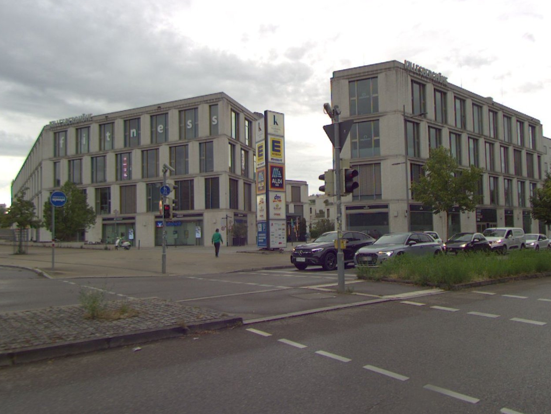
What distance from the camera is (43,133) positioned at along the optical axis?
58.9 metres

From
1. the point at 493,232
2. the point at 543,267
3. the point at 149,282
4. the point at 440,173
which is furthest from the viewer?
the point at 440,173

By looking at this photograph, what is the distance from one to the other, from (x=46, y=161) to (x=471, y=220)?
54.8 meters

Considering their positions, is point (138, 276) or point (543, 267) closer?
point (138, 276)

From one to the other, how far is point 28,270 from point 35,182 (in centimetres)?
5753

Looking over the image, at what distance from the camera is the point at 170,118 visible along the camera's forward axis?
165ft

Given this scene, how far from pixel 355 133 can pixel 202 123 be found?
57.1ft

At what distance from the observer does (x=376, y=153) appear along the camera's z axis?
1594 inches

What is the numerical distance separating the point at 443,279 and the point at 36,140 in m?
68.4

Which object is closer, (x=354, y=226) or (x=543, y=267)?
(x=543, y=267)

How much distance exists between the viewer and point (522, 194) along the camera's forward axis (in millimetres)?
59452

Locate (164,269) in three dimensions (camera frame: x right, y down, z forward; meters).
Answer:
(-4.33, 2.33, 16.50)

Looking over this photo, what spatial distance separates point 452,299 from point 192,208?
42.0 m

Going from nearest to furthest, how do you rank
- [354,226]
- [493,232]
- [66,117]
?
[493,232] < [354,226] < [66,117]

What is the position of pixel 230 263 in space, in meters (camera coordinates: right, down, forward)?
(-2.00, 2.36, 18.77)

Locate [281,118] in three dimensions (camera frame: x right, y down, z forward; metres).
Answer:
(0.43, -6.18, 31.49)

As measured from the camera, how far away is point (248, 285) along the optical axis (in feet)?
34.3

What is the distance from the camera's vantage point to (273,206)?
30.4m

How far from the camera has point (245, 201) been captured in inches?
2120

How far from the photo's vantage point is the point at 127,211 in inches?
2061

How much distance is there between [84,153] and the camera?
5560 centimetres

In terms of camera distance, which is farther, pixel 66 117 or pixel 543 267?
pixel 66 117

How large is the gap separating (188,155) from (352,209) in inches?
788
